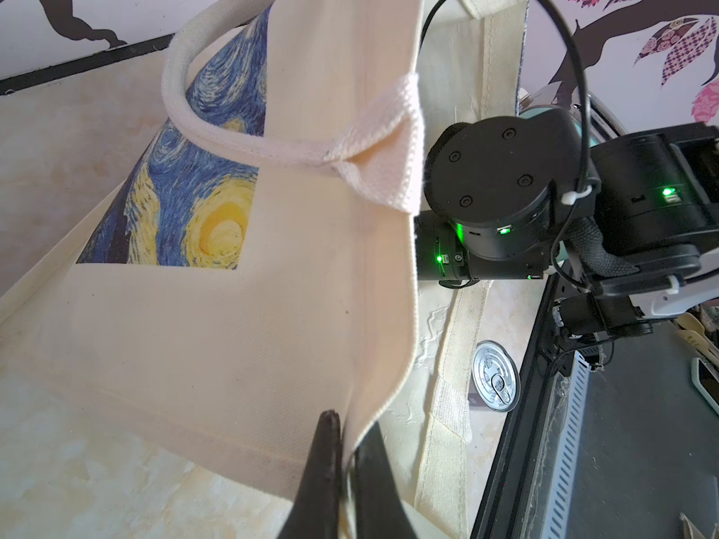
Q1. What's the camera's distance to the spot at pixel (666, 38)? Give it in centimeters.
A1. ~55.5 cm

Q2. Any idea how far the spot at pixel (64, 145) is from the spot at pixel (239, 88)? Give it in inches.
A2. ~11.5 in

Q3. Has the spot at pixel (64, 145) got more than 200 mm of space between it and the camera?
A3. Yes

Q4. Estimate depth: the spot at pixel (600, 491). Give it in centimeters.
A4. ~47.9 cm

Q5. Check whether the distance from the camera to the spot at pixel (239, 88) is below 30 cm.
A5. Yes

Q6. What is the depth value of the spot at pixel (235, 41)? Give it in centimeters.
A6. ~18.0 cm

